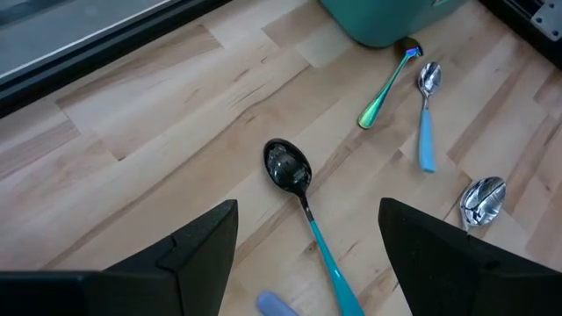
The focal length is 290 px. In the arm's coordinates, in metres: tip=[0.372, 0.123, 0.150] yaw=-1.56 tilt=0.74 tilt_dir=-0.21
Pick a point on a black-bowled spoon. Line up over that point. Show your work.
Black-bowled spoon: at (287, 166)
Spot straight below the gripper: (260, 244)
Error right in the picture ≈ 0.023 m
Error up in the picture ≈ 0.073 m
Picture right, in the arm's axes = (cos(yaw), sin(yaw)) = (cos(-1.56), sin(-1.56)) = (0.011, -1.000)
Picture up, in the arm's axes = (-sin(yaw), cos(yaw)) = (1.000, 0.011)
Move = error right × picture right + error up × picture up = 0.023 × (0.011, -1.000) + 0.073 × (1.000, 0.011) = (0.073, -0.022) m
Goal = tip + move = (0.372, 0.123) + (0.073, -0.022) = (0.445, 0.101) m
Length of the move = √(0.073² + (-0.022)²) = 0.076 m
Lined up already (within 0.02 m)? 0.076 ≥ 0.02, so no
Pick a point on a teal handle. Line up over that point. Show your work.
Teal handle: at (426, 126)
Spot straight below the gripper: (260, 244)
Error right in the picture ≈ 0.192 m
Error up in the picture ≈ 0.137 m
Picture right, in the arm's axes = (cos(yaw), sin(yaw)) = (cos(-1.56), sin(-1.56)) = (0.011, -1.000)
Picture up, in the arm's axes = (-sin(yaw), cos(yaw)) = (1.000, 0.011)
Move = error right × picture right + error up × picture up = 0.192 × (0.011, -1.000) + 0.137 × (1.000, 0.011) = (0.139, -0.190) m
Goal = tip + move = (0.372, 0.123) + (0.139, -0.190) = (0.511, -0.067) m
Length of the move = √(0.139² + (-0.190)²) = 0.235 m
Lined up already (within 0.02 m)? 0.235 ≥ 0.02, so no
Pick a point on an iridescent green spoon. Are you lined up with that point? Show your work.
Iridescent green spoon: at (408, 44)
Spot straight below the gripper: (260, 244)
Error right in the picture ≈ 0.190 m
Error up in the picture ≈ 0.259 m
Picture right, in the arm's axes = (cos(yaw), sin(yaw)) = (cos(-1.56), sin(-1.56)) = (0.011, -1.000)
Picture up, in the arm's axes = (-sin(yaw), cos(yaw)) = (1.000, 0.011)
Move = error right × picture right + error up × picture up = 0.190 × (0.011, -1.000) + 0.259 × (1.000, 0.011) = (0.261, -0.187) m
Goal = tip + move = (0.372, 0.123) + (0.261, -0.187) = (0.633, -0.064) m
Length of the move = √(0.261² + (-0.187)²) = 0.321 m
Lined up (within 0.02 m)? 0.321 ≥ 0.02, so no
